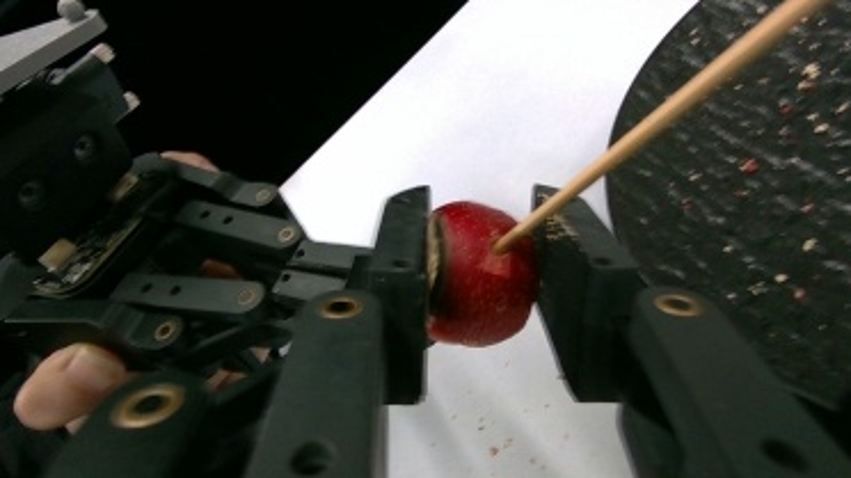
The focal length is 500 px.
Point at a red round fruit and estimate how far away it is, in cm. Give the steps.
Location: (483, 282)
Endpoints: (482, 204), (482, 346)
Size in pixels = 346 - 204 = 142 px
Physical size ≈ 2.8 cm
Distance = focal length × physical size / size in pixels = 500 × 2.8 / 142 = 9.9 cm
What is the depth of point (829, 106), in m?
0.150
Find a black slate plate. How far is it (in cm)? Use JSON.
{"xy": [774, 200], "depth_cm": 14.2}
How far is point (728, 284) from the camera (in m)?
0.129
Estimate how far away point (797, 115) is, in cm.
15.6
